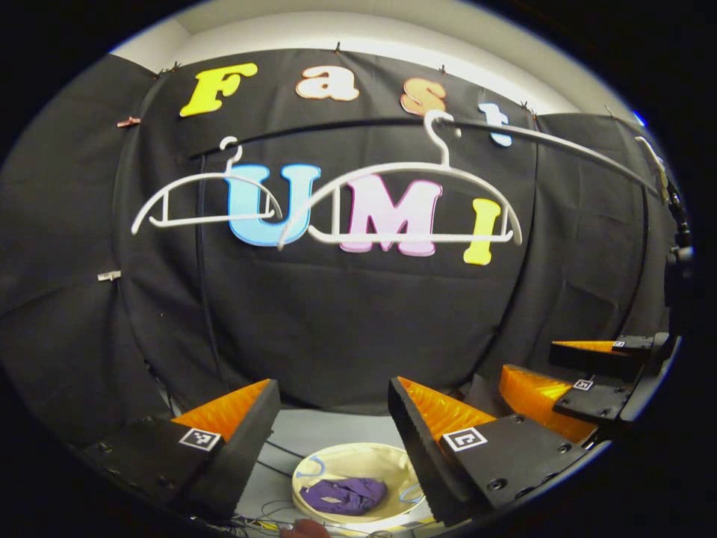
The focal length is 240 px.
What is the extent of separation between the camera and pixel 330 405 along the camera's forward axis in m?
0.944

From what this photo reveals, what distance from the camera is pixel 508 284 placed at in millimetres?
941

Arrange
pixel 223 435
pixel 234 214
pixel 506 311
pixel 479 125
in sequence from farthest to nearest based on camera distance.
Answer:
pixel 506 311 → pixel 234 214 → pixel 479 125 → pixel 223 435

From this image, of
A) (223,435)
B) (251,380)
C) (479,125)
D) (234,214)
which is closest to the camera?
(223,435)

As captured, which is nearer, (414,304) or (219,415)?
(219,415)

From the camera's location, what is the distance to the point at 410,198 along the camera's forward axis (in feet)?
2.461

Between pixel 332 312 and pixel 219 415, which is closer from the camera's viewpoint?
pixel 219 415

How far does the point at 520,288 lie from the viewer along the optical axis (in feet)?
3.121

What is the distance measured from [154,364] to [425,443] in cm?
118.9

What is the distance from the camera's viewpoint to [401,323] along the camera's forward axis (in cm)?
86.1

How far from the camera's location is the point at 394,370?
0.926 meters

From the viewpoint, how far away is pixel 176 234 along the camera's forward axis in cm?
66.0

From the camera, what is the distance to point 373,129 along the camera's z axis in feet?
2.303

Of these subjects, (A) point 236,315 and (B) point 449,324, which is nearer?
(A) point 236,315

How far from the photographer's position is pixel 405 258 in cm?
78.9

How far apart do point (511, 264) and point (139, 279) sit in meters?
1.582

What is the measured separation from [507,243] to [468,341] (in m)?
0.522

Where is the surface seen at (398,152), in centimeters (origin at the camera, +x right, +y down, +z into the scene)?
(15.0, -46.5, 74.2)

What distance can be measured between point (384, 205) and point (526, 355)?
1.086 meters

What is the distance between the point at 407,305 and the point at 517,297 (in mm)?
604

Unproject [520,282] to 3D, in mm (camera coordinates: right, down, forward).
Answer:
(782, 67, 950)

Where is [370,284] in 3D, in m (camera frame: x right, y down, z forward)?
(0.039, 0.058, 0.793)

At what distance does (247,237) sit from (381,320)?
0.569 metres
